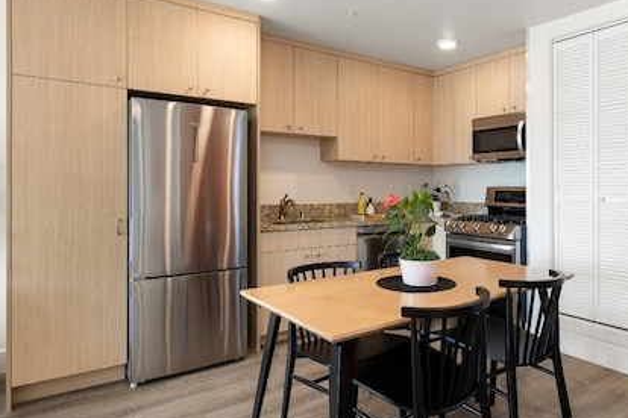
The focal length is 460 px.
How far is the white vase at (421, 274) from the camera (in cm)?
209.8
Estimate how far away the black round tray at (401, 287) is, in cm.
214.9
